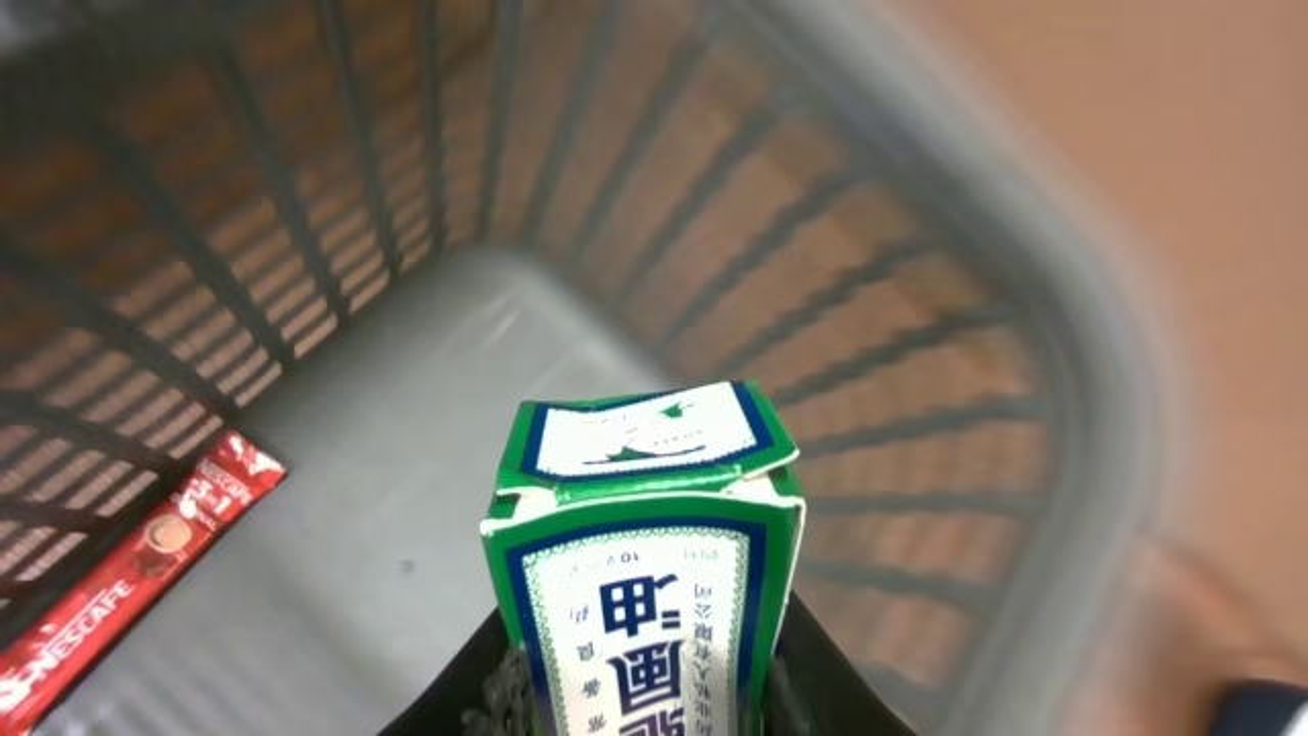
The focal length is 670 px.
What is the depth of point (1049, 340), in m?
0.219
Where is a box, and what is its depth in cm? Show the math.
Pixel: (642, 528)
Opposite edges: (489, 559), (793, 559)
Span in the image = 793 - 489 = 304 px
Physical span ≈ 3.1 cm
Depth = focal length * physical span / span in the image = 670 * 3.1 / 304 = 6.8 cm
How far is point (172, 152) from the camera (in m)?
0.196
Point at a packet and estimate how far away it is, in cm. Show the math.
Pixel: (238, 473)
Opposite edges: (102, 561), (147, 606)
Span in the image = sqrt((147 - 102)^2 + (606 - 561)^2) = 64 px
Physical span ≈ 2.9 cm
Depth = focal length * physical span / span in the image = 670 * 2.9 / 64 = 30.4 cm
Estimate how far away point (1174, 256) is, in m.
0.406
